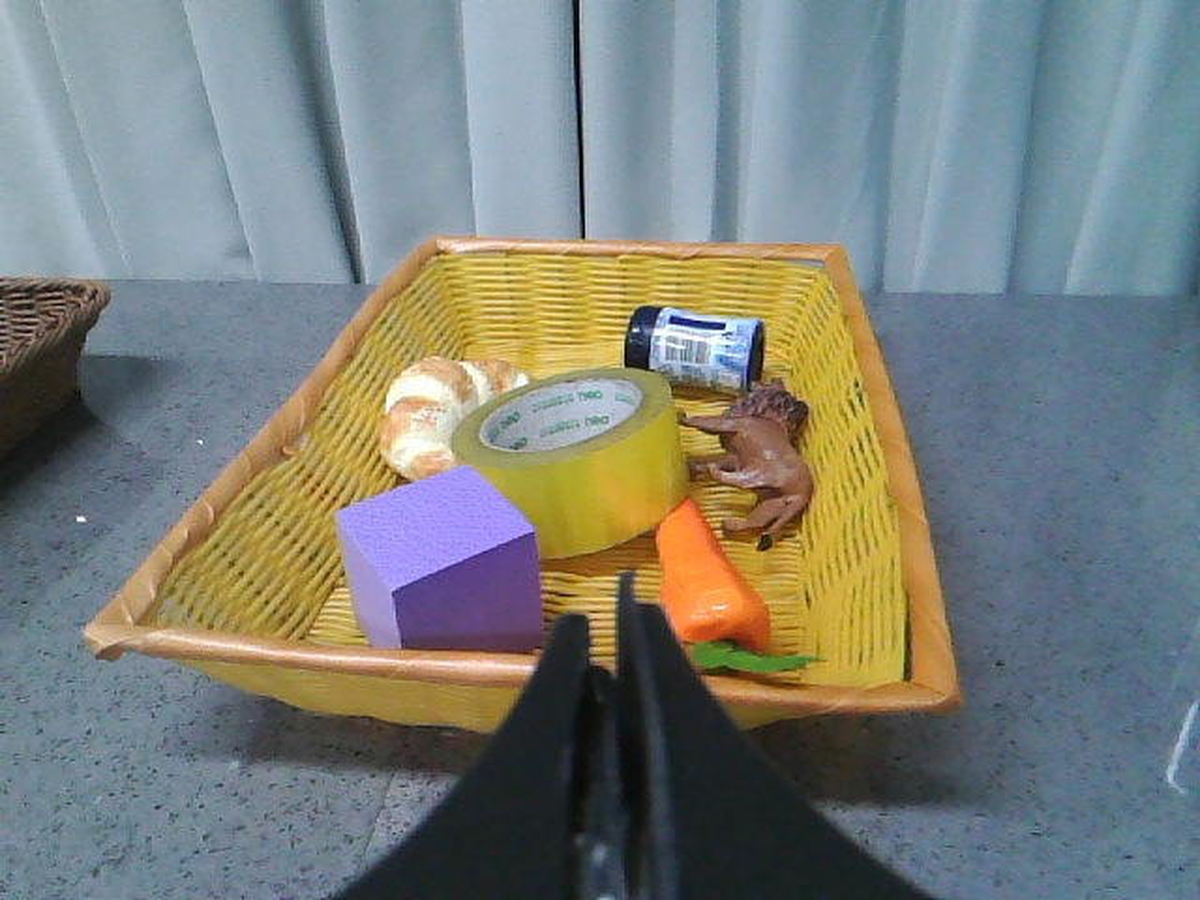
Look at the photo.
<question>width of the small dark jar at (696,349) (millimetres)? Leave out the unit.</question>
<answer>43</answer>
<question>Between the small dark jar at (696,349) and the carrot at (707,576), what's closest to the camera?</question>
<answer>carrot</answer>
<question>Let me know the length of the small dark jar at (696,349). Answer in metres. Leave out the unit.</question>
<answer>0.084</answer>
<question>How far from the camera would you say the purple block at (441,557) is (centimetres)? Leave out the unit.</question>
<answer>33.9</answer>
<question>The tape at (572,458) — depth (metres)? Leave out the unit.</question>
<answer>0.398</answer>
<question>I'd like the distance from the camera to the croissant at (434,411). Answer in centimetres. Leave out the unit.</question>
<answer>47.9</answer>
